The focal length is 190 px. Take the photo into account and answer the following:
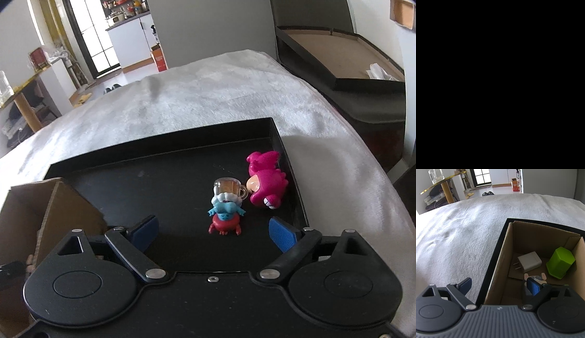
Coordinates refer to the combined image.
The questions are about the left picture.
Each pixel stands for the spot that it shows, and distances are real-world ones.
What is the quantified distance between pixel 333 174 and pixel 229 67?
14.33 inches

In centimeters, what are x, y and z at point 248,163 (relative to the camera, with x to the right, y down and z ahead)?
(4.1, -0.9, 22.5)

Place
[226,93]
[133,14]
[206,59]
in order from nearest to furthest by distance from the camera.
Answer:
[226,93] → [206,59] → [133,14]

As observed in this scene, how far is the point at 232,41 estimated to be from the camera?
1209 millimetres

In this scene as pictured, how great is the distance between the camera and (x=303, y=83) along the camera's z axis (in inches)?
12.35

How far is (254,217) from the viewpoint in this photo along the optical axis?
18.2cm

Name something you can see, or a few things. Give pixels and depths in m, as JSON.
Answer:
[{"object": "black tray", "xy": [161, 167], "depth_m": 0.249}]

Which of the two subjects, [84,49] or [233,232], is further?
[84,49]

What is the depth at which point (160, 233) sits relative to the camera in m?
0.189

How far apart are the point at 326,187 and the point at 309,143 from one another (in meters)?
0.072

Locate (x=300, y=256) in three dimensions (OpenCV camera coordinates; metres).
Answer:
(0.034, 0.033, 0.064)

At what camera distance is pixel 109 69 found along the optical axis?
2465 millimetres

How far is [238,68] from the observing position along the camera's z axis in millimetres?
417

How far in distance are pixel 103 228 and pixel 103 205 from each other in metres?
0.068

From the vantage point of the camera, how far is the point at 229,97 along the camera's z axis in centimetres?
34.0

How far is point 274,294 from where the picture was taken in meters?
0.047

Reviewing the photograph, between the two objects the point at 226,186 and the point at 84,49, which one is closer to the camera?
the point at 226,186

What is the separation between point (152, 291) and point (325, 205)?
17.8 centimetres
